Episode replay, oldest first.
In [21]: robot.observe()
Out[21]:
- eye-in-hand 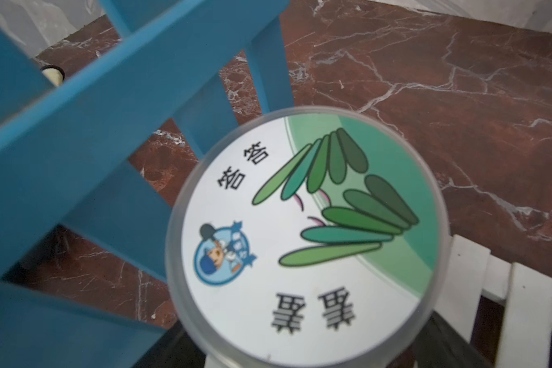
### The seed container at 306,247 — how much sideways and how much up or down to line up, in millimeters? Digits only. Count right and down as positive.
-1, -35

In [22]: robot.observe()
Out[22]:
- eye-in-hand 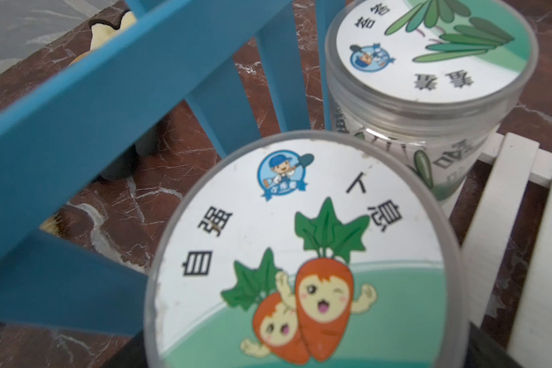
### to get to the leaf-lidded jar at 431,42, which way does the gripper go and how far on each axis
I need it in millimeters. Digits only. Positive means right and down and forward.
49, -78, 61

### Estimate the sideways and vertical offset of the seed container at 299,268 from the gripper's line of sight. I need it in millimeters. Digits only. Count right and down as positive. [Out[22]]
-3, -35

